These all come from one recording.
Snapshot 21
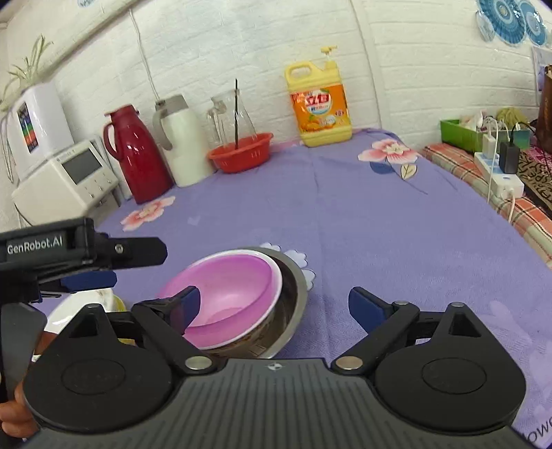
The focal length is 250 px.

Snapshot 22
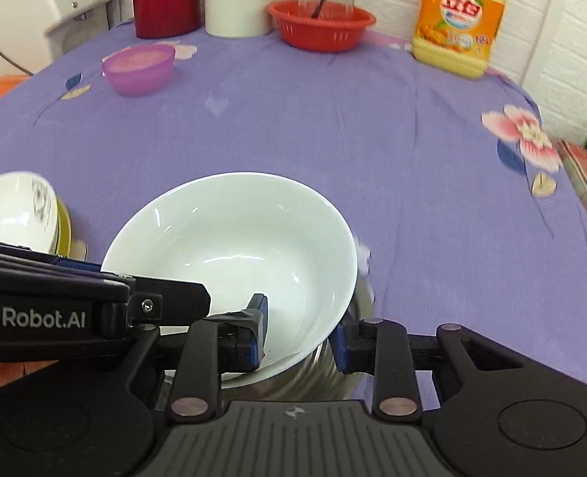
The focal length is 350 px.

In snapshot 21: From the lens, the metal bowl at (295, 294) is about 171mm away.
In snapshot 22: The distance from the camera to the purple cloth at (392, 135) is 362mm.
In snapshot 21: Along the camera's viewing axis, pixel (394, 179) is 375mm out.
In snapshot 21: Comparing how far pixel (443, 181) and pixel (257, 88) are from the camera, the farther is pixel (257, 88).
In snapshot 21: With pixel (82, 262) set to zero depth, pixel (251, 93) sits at 597mm.
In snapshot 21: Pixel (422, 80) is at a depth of 618mm.
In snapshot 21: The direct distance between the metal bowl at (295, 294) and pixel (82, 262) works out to 132mm.
